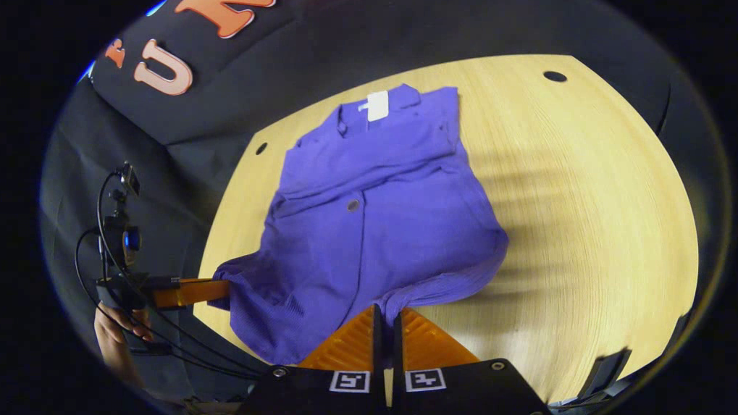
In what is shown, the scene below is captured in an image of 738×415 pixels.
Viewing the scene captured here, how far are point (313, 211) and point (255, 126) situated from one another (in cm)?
61.6

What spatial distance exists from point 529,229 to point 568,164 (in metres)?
0.135

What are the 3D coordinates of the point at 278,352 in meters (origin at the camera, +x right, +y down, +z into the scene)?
(-0.127, 0.222, 0.241)

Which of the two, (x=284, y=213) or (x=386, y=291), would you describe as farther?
(x=284, y=213)

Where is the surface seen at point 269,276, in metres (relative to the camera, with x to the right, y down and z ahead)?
(-0.156, 0.119, 0.322)

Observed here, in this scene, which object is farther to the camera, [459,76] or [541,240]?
[459,76]

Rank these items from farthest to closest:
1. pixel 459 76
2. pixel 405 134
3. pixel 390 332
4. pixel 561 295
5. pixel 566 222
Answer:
1. pixel 459 76
2. pixel 405 134
3. pixel 566 222
4. pixel 561 295
5. pixel 390 332

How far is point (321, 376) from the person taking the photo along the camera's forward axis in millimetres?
63

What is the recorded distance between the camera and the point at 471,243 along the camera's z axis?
9.22 inches

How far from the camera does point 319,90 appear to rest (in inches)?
23.27

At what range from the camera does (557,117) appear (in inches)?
10.49

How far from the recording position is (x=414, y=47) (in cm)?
41.7

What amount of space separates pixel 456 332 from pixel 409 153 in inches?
10.28

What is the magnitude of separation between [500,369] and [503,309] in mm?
171

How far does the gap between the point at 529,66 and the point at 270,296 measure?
73.6 cm

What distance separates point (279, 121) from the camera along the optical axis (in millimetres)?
723

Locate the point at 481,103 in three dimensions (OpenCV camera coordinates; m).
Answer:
(0.208, -0.223, 0.357)

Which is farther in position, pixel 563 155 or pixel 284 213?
pixel 284 213

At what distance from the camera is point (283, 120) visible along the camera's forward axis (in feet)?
2.337

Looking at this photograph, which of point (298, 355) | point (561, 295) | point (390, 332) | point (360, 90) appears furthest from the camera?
point (360, 90)

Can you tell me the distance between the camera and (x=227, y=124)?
0.698 m

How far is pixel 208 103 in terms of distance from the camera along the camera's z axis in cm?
56.4

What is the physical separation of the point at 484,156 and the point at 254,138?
79.3 centimetres
